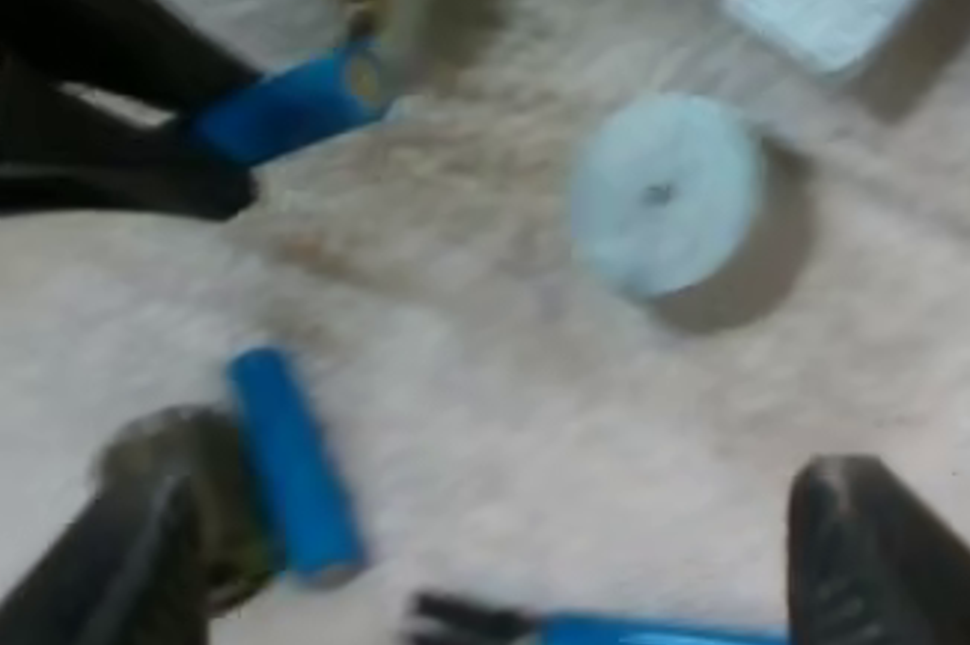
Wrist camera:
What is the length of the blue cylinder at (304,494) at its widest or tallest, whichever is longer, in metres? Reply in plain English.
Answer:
Lengthwise, the blue cylinder at (304,494) comes in at around 0.066 m.
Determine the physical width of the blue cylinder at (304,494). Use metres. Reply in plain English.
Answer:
Side to side, the width of the blue cylinder at (304,494) is about 0.019 m.
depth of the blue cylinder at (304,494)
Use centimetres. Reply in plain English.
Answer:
The blue cylinder at (304,494) sits 45.2 cm from the camera.
